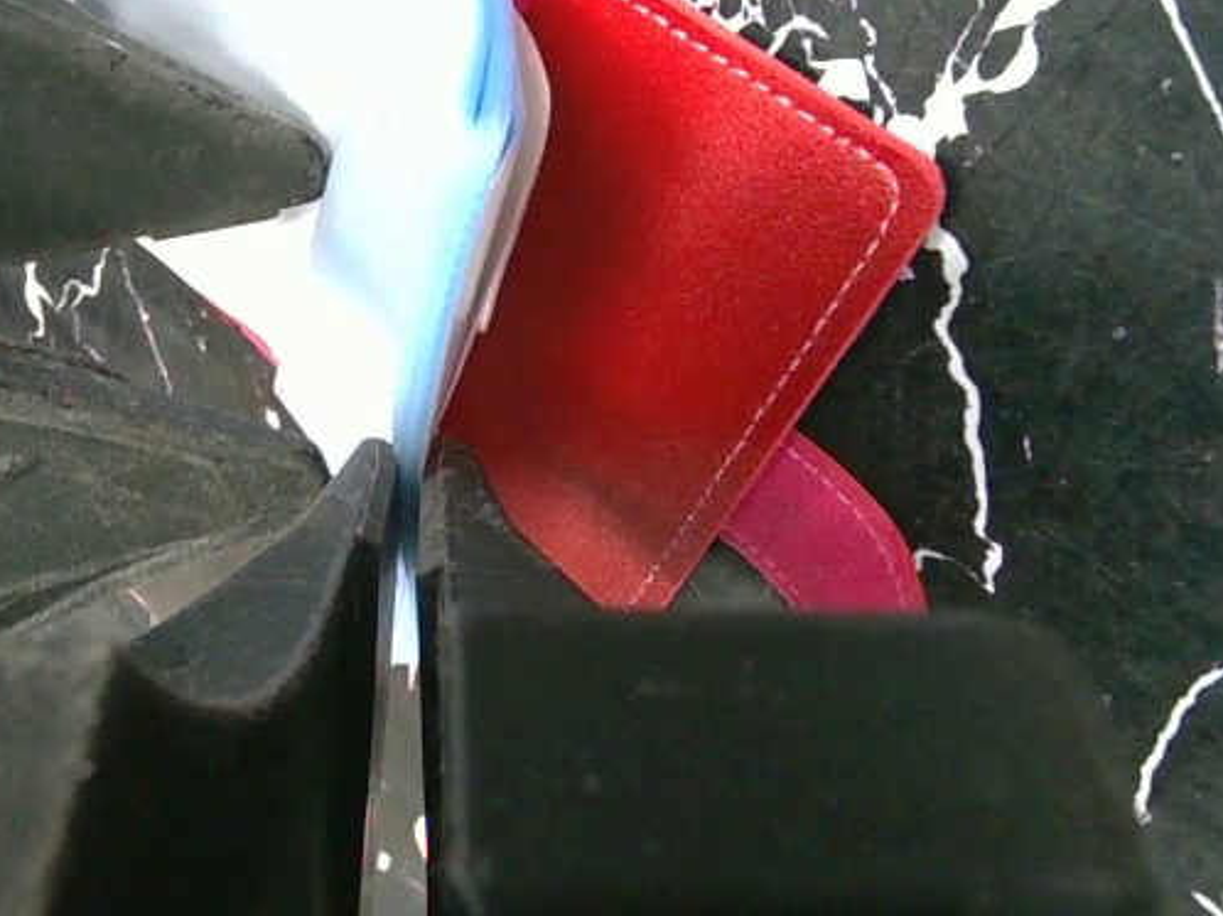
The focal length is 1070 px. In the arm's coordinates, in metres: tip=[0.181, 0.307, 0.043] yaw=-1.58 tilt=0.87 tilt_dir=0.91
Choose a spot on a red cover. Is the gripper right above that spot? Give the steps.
Red cover: pixel (728, 222)
Where the gripper would land: (524, 405)
Error right in the image ≈ 0.031 m
Error up in the image ≈ 0.035 m
Image right, in the arm's axes = (cos(yaw), sin(yaw)) = (cos(-1.58), sin(-1.58)) = (-0.009, -1.000)
Image up, in the arm's axes = (-sin(yaw), cos(yaw)) = (1.000, -0.009)
Move = error right × image right + error up × image up = 0.031 × (-0.009, -1.000) + 0.035 × (1.000, -0.009) = (0.035, -0.031) m
Goal = tip + move = (0.181, 0.307) + (0.035, -0.031) = (0.216, 0.276) m
Distance to move = √(0.035² + (-0.031)²) = 0.047 m
Lined up (within 0.02 m)? 0.047 ≥ 0.02, so no
